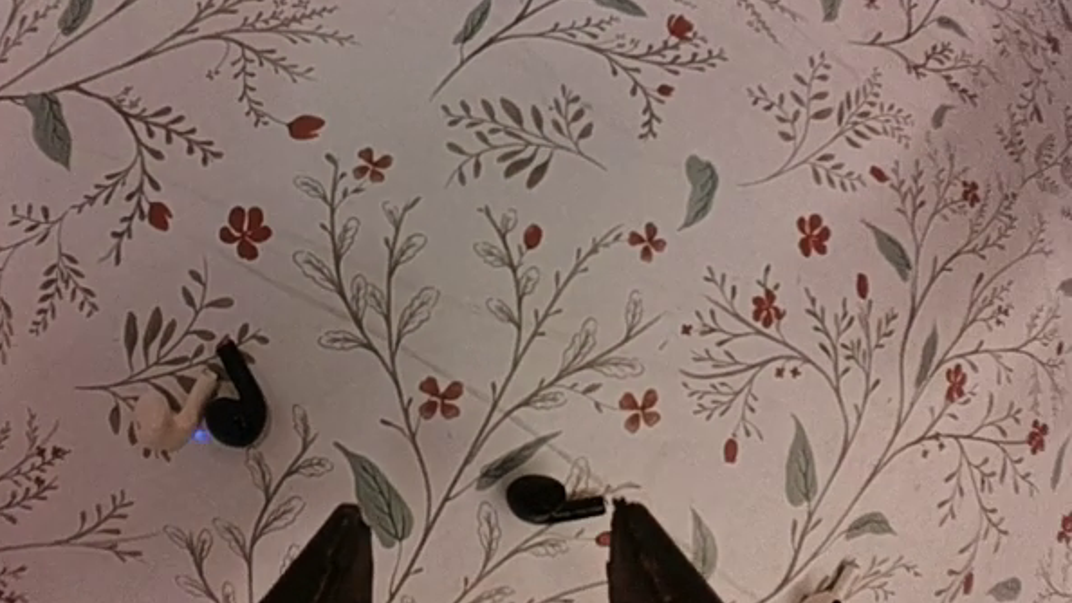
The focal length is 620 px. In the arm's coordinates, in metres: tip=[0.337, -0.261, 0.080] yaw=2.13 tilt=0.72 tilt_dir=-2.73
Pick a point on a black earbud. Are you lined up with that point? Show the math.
Black earbud: at (553, 500)
Where the gripper would land if lowered vertically: (457, 466)
Offset right in the picture ≈ 0.028 m
Offset up in the picture ≈ -0.010 m
Picture right, in the arm's axes = (cos(yaw), sin(yaw)) = (cos(2.13), sin(2.13)) = (-0.531, 0.848)
Picture up, in the arm's axes = (-sin(yaw), cos(yaw)) = (-0.848, -0.531)
Move = offset right × picture right + offset up × picture up = 0.028 × (-0.531, 0.848) + (-0.010) × (-0.848, -0.531) = (-0.006, 0.029) m
Target = tip + move = (0.337, -0.261) + (-0.006, 0.029) = (0.331, -0.232) m
Length of the move = √((-0.006)² + 0.029²) = 0.030 m
Lined up (within 0.02 m)? 0.030 ≥ 0.02, so no
